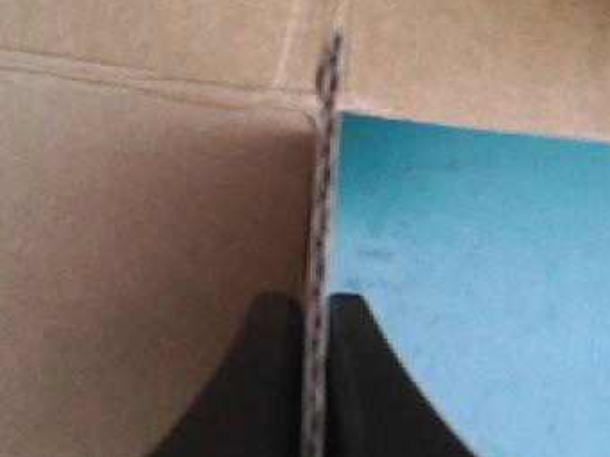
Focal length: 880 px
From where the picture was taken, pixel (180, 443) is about 3.3in away.
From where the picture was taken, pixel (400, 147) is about 10.4in away.
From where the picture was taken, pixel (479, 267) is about 10.6in away.
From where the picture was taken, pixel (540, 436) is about 10.8in away.
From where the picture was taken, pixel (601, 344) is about 11.1in away.
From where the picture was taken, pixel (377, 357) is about 4.0in away.
